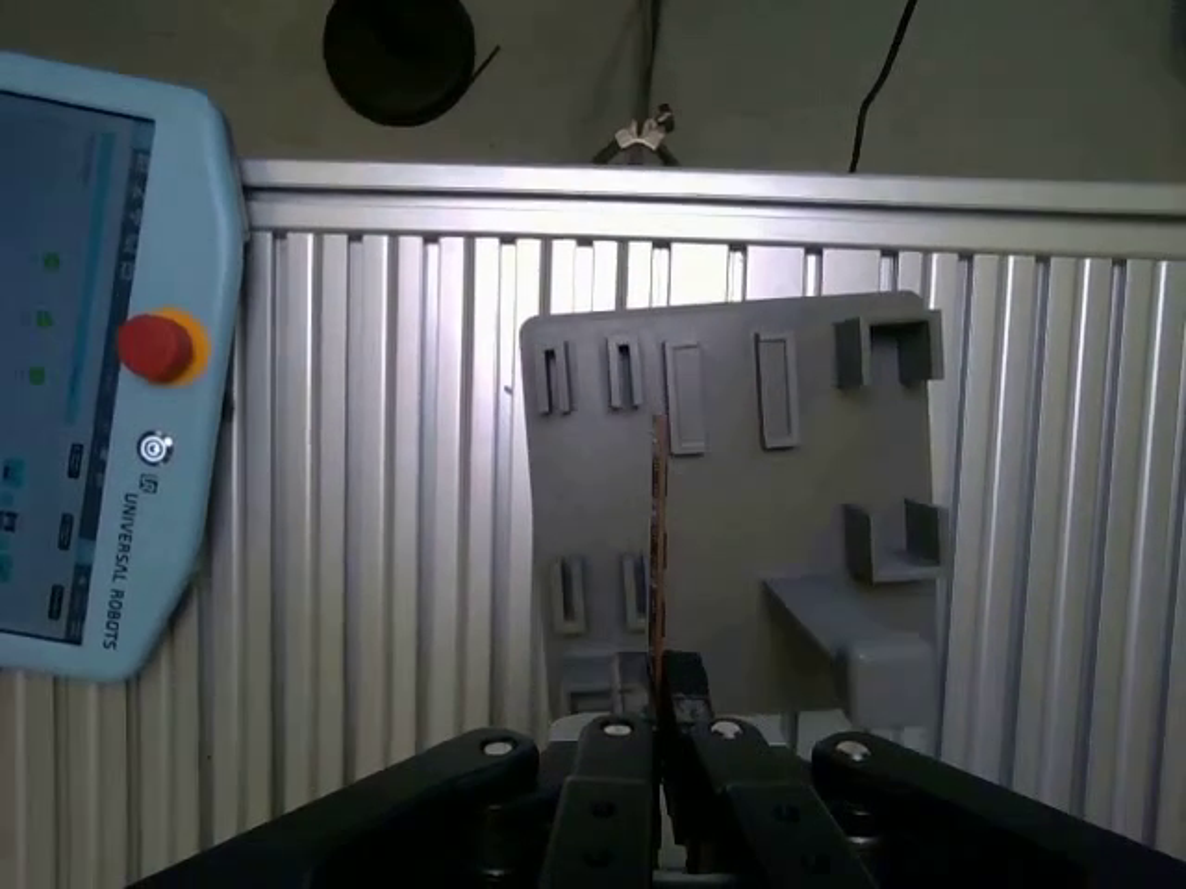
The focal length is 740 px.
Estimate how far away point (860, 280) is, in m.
0.377
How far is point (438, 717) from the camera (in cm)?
39.2
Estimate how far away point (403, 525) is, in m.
0.387
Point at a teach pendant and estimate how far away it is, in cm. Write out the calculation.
Position in the image: (82, 369)
Endpoints: (123, 76), (123, 678)
Span in pixels = 678 - 76 = 602 px
Actual span: about 29.1 cm
Depth = focal length * actual span / span in pixels = 740 * 29.1 / 602 = 35.8 cm
